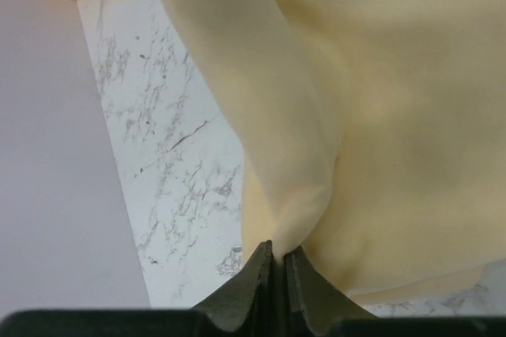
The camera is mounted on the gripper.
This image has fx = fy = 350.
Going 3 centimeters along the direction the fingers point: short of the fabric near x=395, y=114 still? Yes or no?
yes
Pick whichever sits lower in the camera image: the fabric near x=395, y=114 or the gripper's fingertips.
the gripper's fingertips
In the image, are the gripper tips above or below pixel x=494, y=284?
above
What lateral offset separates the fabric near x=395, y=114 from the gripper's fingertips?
5.9 centimeters right
